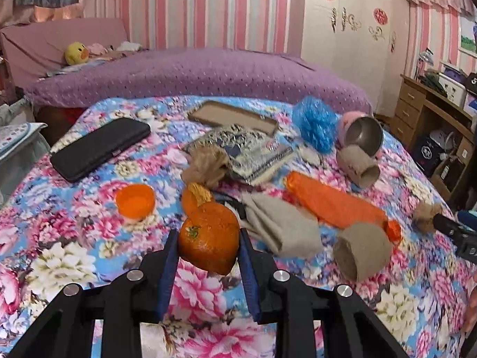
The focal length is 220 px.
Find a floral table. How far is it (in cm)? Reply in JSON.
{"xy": [61, 264], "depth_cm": 14.3}
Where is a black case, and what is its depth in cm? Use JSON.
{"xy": [101, 148], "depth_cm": 26.7}
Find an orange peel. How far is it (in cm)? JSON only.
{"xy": [209, 237], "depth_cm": 10.5}
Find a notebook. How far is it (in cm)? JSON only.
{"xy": [252, 151], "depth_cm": 24.7}
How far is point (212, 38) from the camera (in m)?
2.33
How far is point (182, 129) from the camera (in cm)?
32.7
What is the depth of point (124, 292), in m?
0.06
